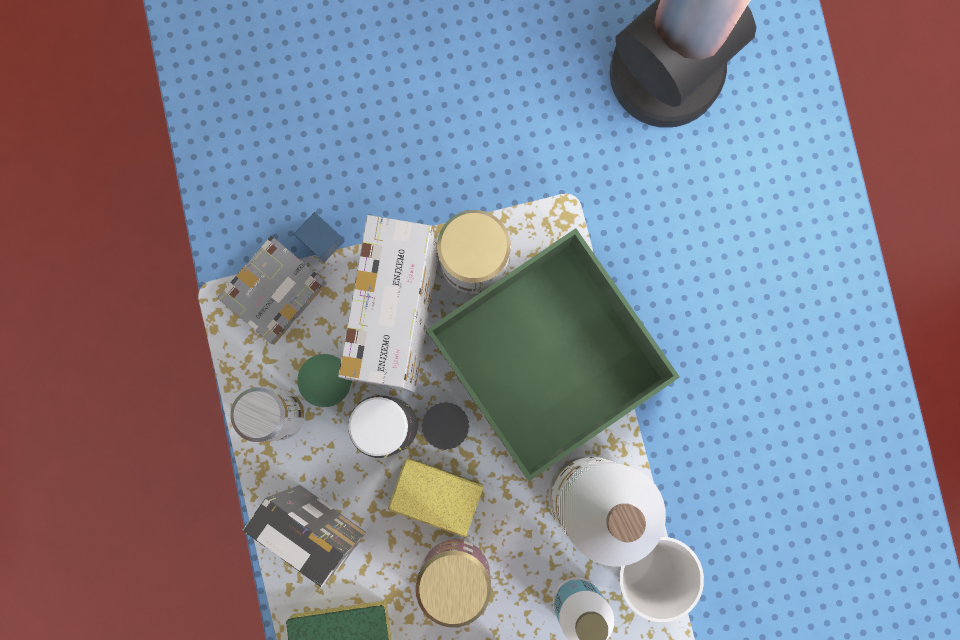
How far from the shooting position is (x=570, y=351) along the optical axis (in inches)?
48.06

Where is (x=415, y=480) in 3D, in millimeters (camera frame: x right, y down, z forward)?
(-68, 168, 1178)

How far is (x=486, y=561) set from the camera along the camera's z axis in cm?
117.6

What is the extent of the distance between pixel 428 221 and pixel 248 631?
3.863ft

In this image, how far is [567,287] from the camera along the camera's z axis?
1.227 meters

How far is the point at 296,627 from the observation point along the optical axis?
116.2 centimetres

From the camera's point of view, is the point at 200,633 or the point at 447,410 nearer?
the point at 447,410

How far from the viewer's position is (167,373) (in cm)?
215.2

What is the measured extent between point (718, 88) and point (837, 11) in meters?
1.155

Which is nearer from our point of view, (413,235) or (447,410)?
(413,235)

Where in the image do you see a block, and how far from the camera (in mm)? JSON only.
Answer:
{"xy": [319, 237], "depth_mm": 1199}

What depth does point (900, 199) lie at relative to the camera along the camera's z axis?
218.5 centimetres

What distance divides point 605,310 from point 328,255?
30.7 cm

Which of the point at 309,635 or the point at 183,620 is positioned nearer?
the point at 309,635

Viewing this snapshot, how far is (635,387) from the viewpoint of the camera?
3.995ft

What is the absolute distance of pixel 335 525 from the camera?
1117 millimetres

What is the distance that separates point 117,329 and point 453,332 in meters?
1.151

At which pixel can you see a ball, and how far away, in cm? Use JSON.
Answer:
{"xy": [322, 381], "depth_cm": 116.4}

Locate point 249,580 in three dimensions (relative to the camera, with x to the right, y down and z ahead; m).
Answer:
(-0.435, 0.491, 2.118)
